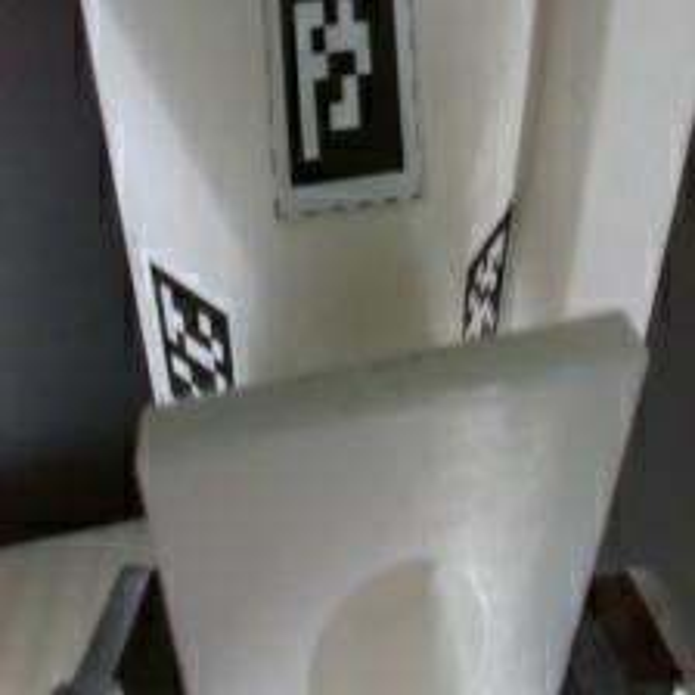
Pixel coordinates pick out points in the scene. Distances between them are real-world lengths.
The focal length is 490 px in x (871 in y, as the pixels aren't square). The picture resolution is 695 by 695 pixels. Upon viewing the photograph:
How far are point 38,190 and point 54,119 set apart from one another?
0.39 inches

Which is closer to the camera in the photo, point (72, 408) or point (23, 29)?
point (23, 29)

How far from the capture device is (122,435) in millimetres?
124

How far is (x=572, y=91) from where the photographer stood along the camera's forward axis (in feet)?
0.291

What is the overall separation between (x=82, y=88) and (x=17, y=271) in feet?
0.095

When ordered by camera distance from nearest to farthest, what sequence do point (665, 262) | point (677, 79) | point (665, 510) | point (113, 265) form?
point (677, 79) → point (113, 265) → point (665, 262) → point (665, 510)

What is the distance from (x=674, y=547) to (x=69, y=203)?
0.663ft

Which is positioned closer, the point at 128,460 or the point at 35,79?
the point at 35,79

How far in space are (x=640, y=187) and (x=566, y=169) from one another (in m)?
0.013

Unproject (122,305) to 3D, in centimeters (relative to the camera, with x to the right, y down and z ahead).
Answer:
(-5.3, -0.5, 11.3)

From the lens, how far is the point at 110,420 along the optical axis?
0.401 ft

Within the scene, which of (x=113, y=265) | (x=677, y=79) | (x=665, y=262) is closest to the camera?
(x=677, y=79)

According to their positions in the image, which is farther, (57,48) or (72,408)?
(72,408)

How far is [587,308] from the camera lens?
0.097 meters

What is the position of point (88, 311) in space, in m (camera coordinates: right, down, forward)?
(-0.060, -0.004, 0.112)

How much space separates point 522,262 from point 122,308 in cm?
9.0

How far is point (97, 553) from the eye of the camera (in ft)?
0.439

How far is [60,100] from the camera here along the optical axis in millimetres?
97

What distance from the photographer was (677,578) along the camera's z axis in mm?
187

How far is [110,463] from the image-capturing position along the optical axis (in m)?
0.126

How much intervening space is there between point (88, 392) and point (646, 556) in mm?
185

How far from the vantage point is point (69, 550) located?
0.435 feet

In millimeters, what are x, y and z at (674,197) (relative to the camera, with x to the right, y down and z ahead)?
(60, -15, 92)
